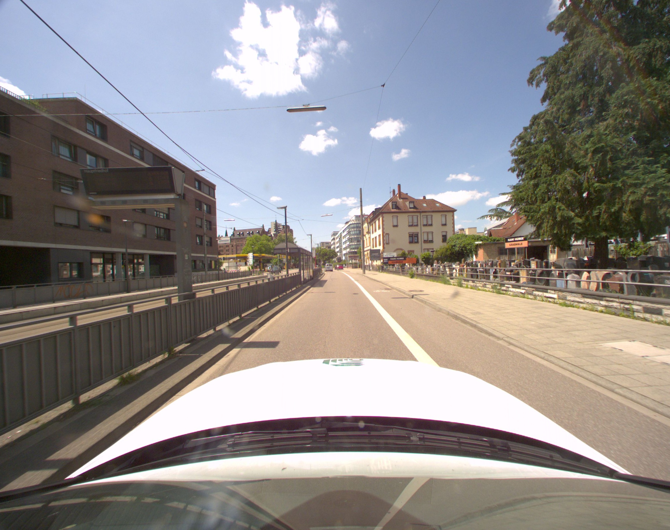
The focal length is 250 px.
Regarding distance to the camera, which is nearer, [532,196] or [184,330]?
[184,330]

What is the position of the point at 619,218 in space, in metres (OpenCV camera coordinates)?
(9.74, -1.53, 8.73)

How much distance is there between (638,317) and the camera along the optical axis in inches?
208

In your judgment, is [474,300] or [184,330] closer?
[184,330]

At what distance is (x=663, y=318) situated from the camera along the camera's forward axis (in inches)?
193

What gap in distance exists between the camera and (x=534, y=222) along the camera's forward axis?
10736 millimetres

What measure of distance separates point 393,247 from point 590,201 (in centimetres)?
3940

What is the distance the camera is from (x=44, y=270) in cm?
2045

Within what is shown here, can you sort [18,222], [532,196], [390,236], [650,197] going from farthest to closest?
[390,236]
[18,222]
[532,196]
[650,197]

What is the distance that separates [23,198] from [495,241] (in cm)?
4463

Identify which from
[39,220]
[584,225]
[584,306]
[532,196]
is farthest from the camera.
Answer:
[39,220]

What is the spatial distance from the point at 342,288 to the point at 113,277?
28.3m

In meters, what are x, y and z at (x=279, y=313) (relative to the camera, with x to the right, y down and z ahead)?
(-1.90, 1.55, 7.94)

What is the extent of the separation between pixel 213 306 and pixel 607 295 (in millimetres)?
9110

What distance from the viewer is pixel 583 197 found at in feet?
31.7

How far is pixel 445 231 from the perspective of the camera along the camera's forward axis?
5039cm

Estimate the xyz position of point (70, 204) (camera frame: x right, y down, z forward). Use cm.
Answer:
(-2366, -509, 2200)

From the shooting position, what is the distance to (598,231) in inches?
363

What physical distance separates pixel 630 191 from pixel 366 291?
34.8 feet

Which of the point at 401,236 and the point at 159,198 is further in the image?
the point at 401,236

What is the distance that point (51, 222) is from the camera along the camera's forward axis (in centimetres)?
2053

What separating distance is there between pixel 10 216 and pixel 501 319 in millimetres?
30548

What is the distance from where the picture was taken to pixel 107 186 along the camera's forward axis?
4644 millimetres
